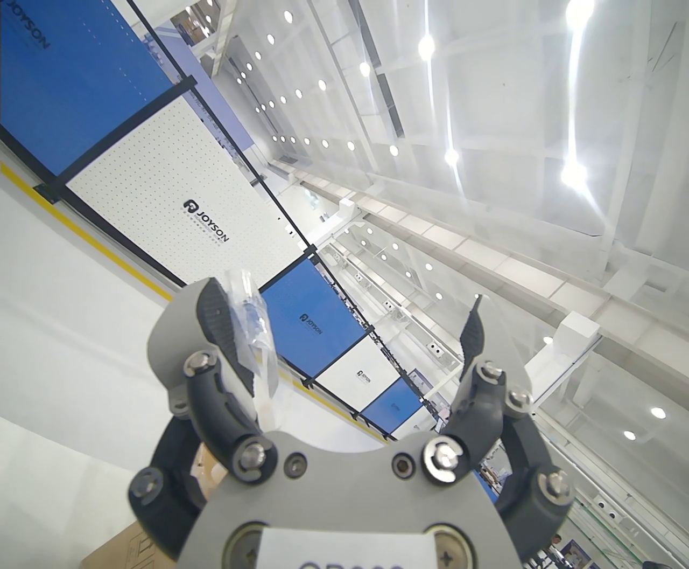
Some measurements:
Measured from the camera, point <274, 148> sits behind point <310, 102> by 3.1 m.
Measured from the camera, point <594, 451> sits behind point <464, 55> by 2.3 m.
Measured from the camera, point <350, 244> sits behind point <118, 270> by 13.0 m.
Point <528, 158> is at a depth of 6.7 m.
